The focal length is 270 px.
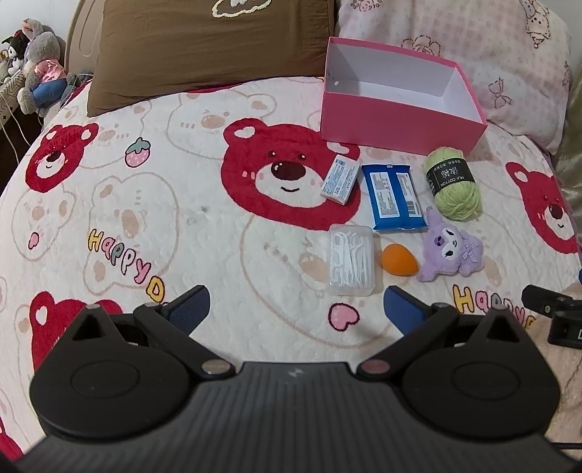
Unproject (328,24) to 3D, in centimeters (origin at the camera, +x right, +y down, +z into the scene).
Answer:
(7.4, -43.5, 47.1)

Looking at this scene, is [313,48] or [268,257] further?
[313,48]

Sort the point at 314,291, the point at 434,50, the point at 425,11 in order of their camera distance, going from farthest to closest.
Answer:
the point at 434,50
the point at 425,11
the point at 314,291

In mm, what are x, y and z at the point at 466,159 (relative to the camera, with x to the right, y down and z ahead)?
(339, -130, 448)

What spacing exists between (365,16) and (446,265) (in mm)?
509

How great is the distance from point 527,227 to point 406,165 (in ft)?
0.909

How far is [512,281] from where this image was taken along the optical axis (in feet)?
1.076

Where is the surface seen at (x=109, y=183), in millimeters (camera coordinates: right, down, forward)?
(-352, -78, 426)

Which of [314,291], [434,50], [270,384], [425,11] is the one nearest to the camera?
[270,384]

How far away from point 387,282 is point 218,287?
22.3 centimetres

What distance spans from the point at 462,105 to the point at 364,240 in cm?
36.9

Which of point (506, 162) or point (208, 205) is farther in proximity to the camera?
point (506, 162)

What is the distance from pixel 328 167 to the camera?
0.437 meters

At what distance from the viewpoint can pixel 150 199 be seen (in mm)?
409

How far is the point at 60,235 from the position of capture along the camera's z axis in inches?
14.37

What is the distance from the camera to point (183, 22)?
0.451m

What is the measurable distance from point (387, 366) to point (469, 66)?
0.661 m

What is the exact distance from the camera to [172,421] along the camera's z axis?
4.0cm

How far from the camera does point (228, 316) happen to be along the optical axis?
12.48 inches

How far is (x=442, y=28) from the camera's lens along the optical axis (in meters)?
0.407

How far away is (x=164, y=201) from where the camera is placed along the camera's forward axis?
0.408 metres

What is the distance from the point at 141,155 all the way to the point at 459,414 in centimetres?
56.6
